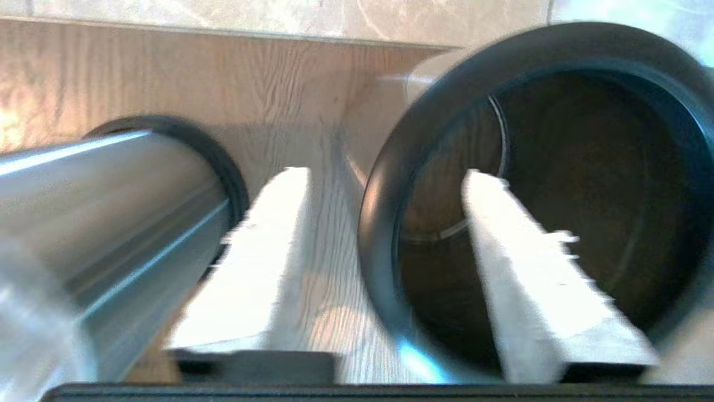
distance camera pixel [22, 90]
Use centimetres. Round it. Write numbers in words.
Forty-three centimetres
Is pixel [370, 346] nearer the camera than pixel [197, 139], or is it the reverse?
Pixel [197, 139]
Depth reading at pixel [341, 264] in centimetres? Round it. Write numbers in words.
Fifty-two centimetres
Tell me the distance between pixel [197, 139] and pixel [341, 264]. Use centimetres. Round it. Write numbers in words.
Twenty-six centimetres
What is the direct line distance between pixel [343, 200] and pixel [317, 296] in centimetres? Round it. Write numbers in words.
Fifteen centimetres
